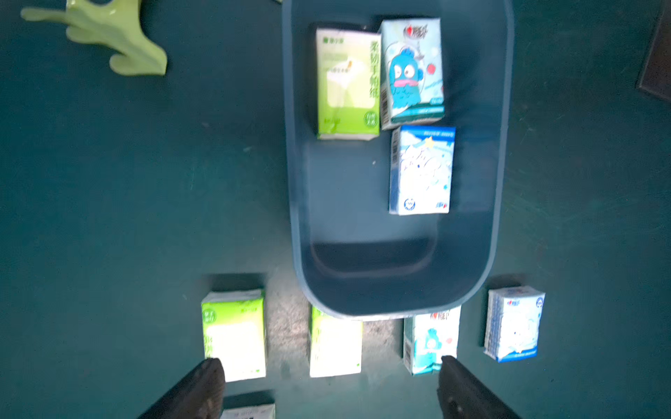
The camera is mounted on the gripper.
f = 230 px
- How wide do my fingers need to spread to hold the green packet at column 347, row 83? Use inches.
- ~2.0 in.
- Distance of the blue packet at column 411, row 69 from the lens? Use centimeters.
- ~19.1 cm.
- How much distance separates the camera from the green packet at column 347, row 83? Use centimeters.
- ~18.4 cm.
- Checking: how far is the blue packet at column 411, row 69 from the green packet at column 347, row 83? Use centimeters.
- ~5.6 cm.
